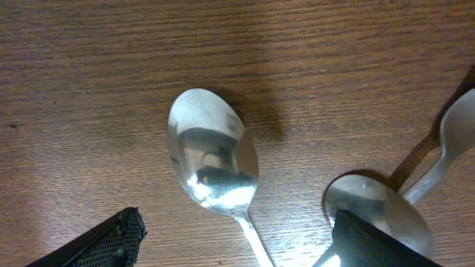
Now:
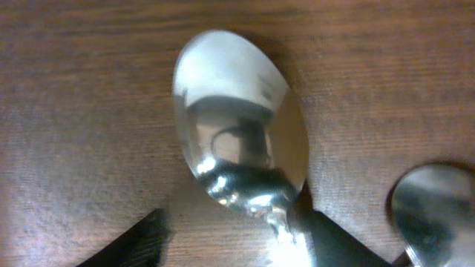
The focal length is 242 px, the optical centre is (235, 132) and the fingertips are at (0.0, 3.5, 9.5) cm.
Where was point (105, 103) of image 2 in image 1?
[120, 138]
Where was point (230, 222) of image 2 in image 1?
[211, 220]
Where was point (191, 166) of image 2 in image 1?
[180, 180]
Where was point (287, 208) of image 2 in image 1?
[247, 208]
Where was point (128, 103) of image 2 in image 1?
[136, 138]
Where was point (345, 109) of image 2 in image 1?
[287, 137]
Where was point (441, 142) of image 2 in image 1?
[355, 159]
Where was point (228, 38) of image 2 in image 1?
[204, 95]
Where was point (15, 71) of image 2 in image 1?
[58, 119]
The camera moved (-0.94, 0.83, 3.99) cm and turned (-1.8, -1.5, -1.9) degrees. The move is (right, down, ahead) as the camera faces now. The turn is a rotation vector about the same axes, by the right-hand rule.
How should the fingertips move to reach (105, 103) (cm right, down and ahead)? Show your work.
In image 1: (120, 138)
Lens distortion: small
Without the rotation = (120, 138) rotated by (1.8, 1.5, 1.9) degrees = (128, 127)
Shift in y = 127 - 103 = 24 px
Pixels from centre = 127 - 132 = -5 px
Depth = (focal length * move down - pixels from centre * move ahead) / shift = (242 * 0.83 - (-5) * 3.99) / 24 = (200.86 - (-19.95)) / 24 = 220.81 / 24 = 9.2 cm
Right of the camera = (x - centre x) * depth / focal length = (105 - 235) * 9.2 / 242 = -4.9 cm
Down from the camera = (y - centre y) * depth / focal length = (103 - 132) * 9.2 / 242 = -1.1 cm
From the fingertips = (right, down, depth) - fingertips = (-4.9, -1.1, 9.2) - (0.0, 3.5, 9.5) = (-4.9, -4.6, -0.3) cm
Is that point where the fingertips would close? no
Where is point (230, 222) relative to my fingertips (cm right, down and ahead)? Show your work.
In image 1: (211, 220)
Lens distortion: small
Without the rotation = (211, 220) rotated by (1.8, 1.5, 1.9) degrees = (215, 211)
Shift in x = 215 - 230 = -15 px
Pixels from centre = 215 - 235 = -20 px
Depth = (focal length * move right - pixels from centre * move ahead) / shift = (242 * (-0.94) - (-20) * 3.99) / (-15) = (-227.48 - (-79.8)) / (-15) = -147.68 / (-15) = 9.8 cm
Right of the camera = (x - centre x) * depth / focal length = (230 - 235) * 9.8 / 242 = -0.2 cm
Down from the camera = (y - centre y) * depth / focal length = (222 - 132) * 9.8 / 242 = 3.6 cm
From the fingertips = (right, down, depth) - fingertips = (-0.2, 3.6, 9.8) - (0.0, 3.5, 9.5) = (-0.2, 0.1, 0.3) cm
Is that point where the fingertips would close? yes
